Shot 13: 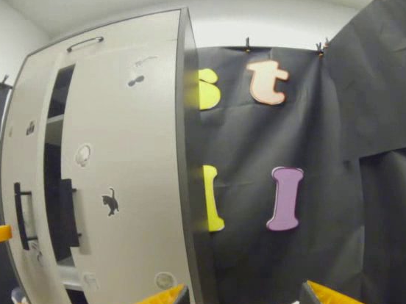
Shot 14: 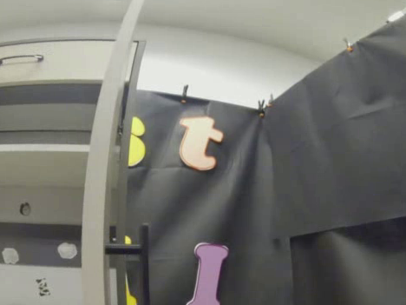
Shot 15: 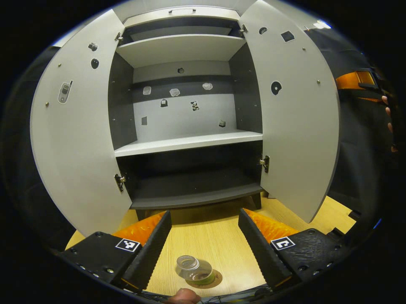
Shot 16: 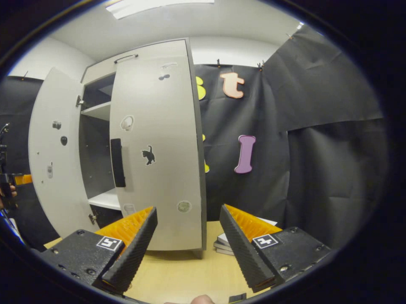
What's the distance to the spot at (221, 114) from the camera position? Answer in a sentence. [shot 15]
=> The spot at (221, 114) sits about 0.615 m away.
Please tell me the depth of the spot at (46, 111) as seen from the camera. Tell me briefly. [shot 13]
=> 0.535 m.
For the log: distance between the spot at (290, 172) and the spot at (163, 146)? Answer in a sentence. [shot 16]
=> I'd say 0.884 m.
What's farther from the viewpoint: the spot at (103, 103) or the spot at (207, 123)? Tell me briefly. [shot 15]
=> Looks like the spot at (207, 123).
